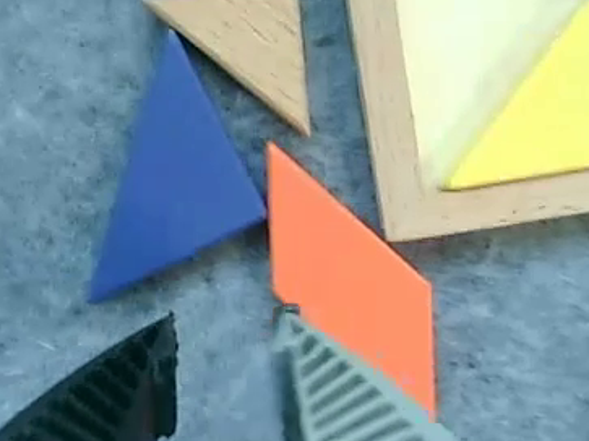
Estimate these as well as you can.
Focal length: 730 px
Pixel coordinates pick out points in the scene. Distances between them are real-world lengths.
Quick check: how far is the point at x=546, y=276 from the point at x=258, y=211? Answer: 2.6 in
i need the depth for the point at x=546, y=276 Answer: 6.8 in
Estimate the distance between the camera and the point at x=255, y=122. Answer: 6.7 in
